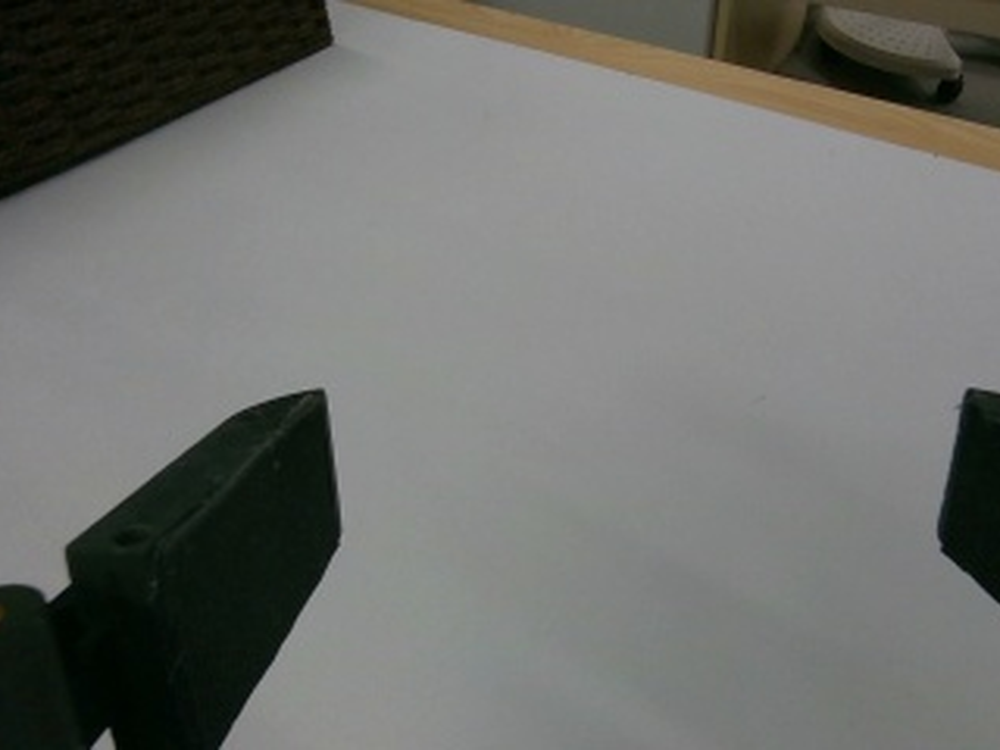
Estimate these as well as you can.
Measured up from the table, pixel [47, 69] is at 5.2 centimetres.
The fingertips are 11.2 centimetres off the table.
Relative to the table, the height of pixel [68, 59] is 5.3 centimetres.
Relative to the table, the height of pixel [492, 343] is 0.0 centimetres.
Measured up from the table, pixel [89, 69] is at 4.5 centimetres.
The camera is 20.0 centimetres above the table.
